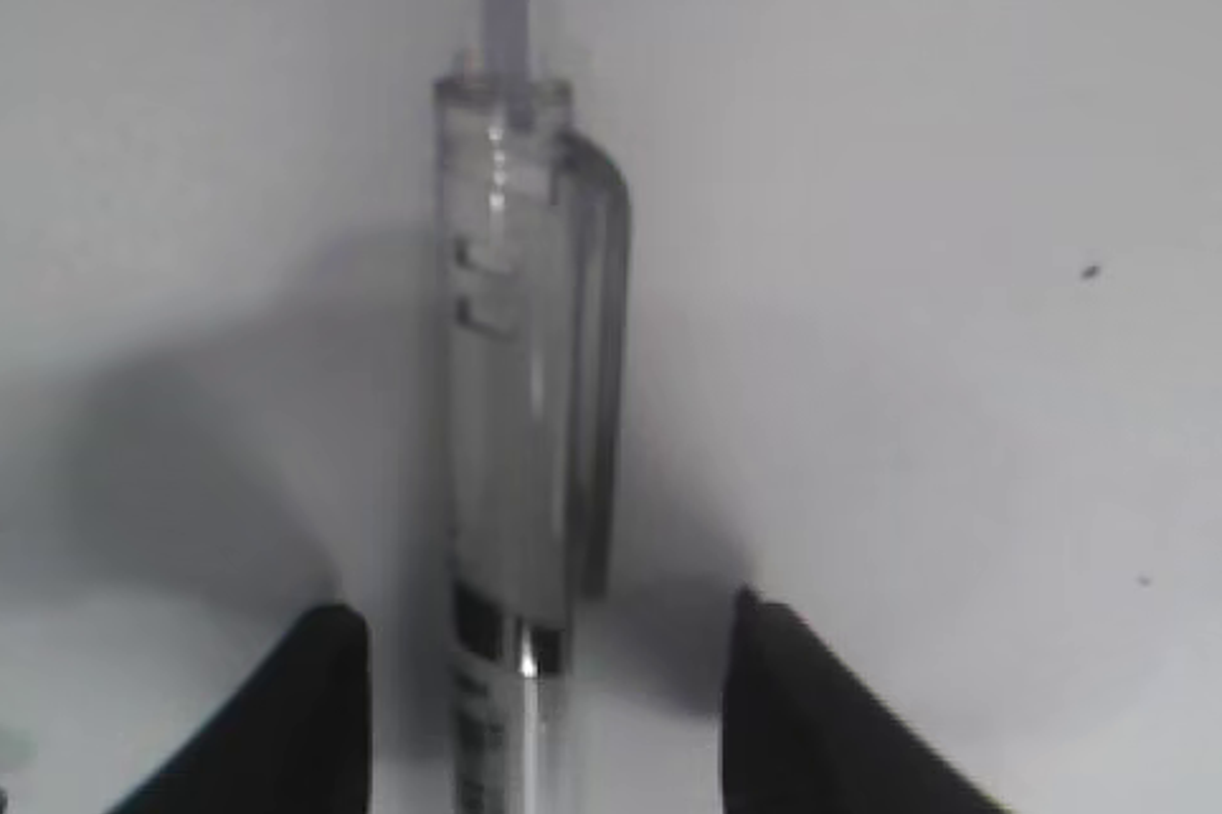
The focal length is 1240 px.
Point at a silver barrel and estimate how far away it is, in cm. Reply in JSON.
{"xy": [520, 561], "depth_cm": 10.8}
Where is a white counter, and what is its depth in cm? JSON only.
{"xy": [982, 181], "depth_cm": 10.4}
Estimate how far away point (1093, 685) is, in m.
0.12
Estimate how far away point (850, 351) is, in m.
0.11
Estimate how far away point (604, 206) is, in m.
0.10
